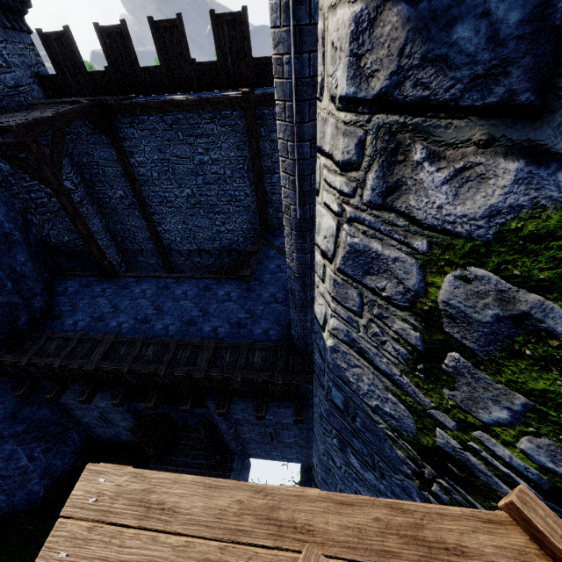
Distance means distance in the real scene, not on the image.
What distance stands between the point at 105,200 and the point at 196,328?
320 inches

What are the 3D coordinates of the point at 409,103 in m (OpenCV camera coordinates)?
(0.76, -1.05, 1.65)

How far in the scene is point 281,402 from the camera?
7.58 m

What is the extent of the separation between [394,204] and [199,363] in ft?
21.4

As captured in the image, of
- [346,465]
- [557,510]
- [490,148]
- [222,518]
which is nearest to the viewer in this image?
[490,148]

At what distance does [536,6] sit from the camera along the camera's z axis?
1124 mm

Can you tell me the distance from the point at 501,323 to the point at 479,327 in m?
0.15

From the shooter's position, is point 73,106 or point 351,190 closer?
point 351,190

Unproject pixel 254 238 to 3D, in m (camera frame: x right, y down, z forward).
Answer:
(-1.20, -1.91, 12.59)

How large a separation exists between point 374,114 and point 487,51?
654 mm

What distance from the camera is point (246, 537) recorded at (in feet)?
5.44

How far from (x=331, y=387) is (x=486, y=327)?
2.88 m

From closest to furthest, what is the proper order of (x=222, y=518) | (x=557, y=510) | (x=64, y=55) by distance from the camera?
(x=222, y=518), (x=557, y=510), (x=64, y=55)

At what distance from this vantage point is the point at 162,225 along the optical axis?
12.7m

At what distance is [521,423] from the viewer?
203 cm

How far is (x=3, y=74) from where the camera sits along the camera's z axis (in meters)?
8.22

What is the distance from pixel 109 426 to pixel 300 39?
12.7m

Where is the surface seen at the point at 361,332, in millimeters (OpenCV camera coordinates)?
(881, 563, 3080)

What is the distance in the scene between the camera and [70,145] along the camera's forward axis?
10.8 meters

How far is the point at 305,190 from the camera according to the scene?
4441 millimetres

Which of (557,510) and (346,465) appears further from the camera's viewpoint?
(346,465)

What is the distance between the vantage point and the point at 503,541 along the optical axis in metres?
1.57

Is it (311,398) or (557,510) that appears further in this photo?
(311,398)
